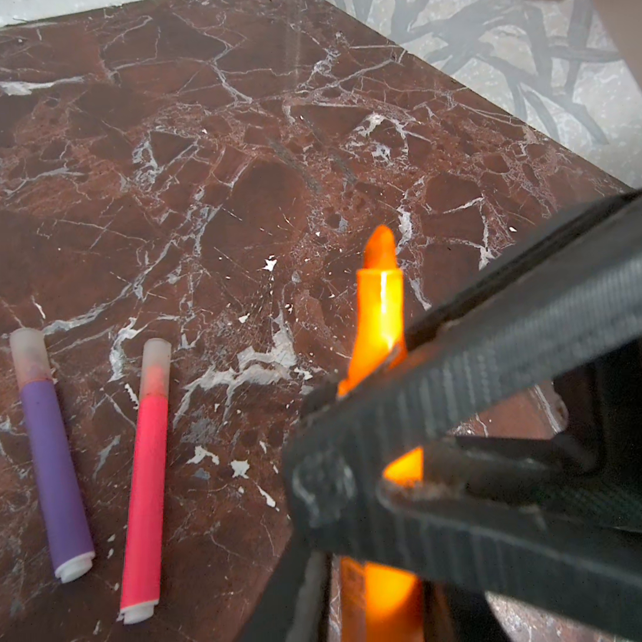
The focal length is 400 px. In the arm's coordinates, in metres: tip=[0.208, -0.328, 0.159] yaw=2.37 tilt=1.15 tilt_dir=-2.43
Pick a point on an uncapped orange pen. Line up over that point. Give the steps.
Uncapped orange pen: pixel (380, 302)
Spot straight below the gripper: (314, 579)
Offset right in the picture ≈ -0.008 m (measured in the arm's xy plane; from this camera angle, the point appears right of the landing spot)
Offset up in the picture ≈ 0.021 m
Picture right, in the arm's axes = (cos(yaw), sin(yaw)) = (cos(2.37), sin(2.37)) = (-0.717, 0.697)
Picture up, in the arm's axes = (-sin(yaw), cos(yaw)) = (-0.697, -0.717)
Move = offset right * picture right + offset up * picture up = -0.008 * (-0.717, 0.697) + 0.021 * (-0.697, -0.717) = (-0.009, -0.021) m
Target = tip + move = (0.208, -0.328) + (-0.009, -0.021) = (0.199, -0.349) m
Length of the move = sqrt((-0.009)^2 + (-0.021)^2) = 0.023 m
Already lined up (within 0.02 m)? 0.023 >= 0.02, so no
